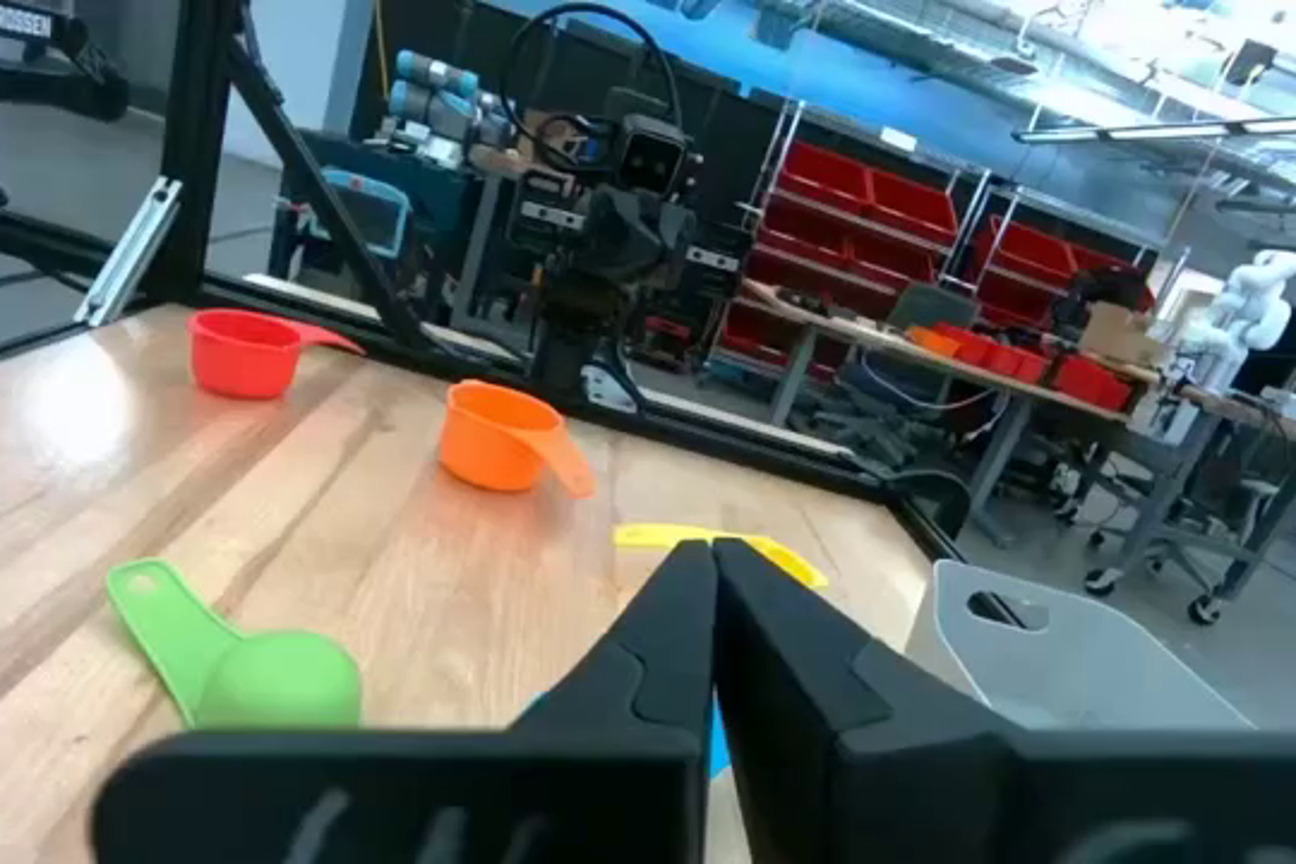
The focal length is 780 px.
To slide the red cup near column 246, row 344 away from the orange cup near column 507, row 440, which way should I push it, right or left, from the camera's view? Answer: Left
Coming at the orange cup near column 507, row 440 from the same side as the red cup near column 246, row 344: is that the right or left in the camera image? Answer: Left
